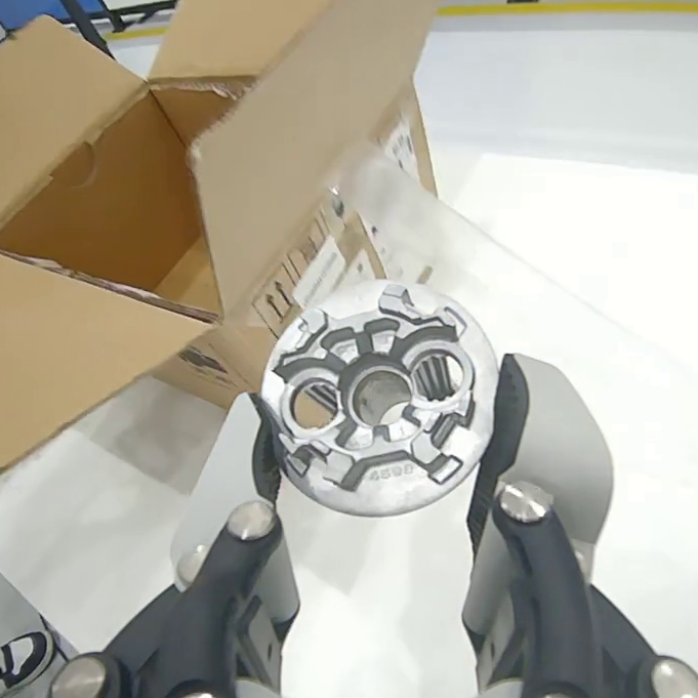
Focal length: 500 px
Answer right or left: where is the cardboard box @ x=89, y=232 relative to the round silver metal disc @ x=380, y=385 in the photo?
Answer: left
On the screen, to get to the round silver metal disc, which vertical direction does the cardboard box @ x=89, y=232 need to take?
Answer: down
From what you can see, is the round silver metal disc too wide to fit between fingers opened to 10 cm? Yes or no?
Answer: No.
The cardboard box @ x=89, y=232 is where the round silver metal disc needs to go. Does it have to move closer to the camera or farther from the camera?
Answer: farther
